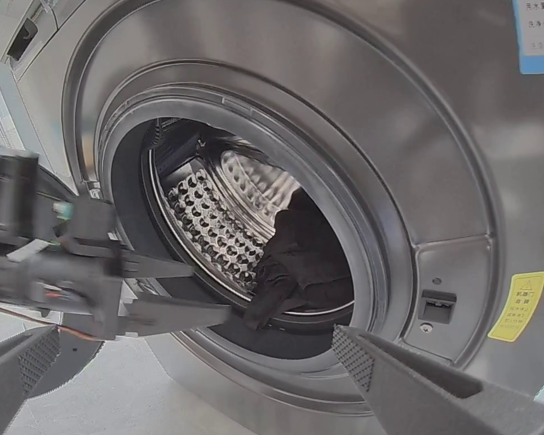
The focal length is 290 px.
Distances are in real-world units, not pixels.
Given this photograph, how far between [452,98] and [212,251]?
0.412m

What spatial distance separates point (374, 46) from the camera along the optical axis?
0.116 metres

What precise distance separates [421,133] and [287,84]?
7.2 cm

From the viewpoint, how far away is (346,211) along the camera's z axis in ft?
0.580

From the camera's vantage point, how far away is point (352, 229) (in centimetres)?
18.2

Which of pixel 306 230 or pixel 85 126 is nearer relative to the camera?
pixel 85 126

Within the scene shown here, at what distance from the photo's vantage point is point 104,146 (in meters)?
0.263

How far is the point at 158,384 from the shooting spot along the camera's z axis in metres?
0.639

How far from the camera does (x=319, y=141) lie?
0.163 metres

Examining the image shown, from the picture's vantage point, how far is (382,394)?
8.4cm

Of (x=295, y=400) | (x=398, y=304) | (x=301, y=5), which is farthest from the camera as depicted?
(x=295, y=400)

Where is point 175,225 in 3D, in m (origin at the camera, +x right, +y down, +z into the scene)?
(-0.144, 0.013, 0.424)

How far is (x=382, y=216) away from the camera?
171 millimetres

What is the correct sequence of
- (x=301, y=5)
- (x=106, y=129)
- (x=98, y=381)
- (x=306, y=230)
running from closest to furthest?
(x=301, y=5)
(x=106, y=129)
(x=306, y=230)
(x=98, y=381)

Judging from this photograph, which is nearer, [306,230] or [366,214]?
[366,214]

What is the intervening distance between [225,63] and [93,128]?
0.190 meters

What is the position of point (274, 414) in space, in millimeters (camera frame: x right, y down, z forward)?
(18, 291, 404)

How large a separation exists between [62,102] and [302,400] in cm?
44.7

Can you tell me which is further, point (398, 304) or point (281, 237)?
point (281, 237)

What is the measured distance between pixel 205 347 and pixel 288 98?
36.4 cm

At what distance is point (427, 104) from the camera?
121mm

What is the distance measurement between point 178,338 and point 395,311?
347 mm

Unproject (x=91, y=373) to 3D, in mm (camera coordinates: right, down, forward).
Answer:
(-466, 454, 665)
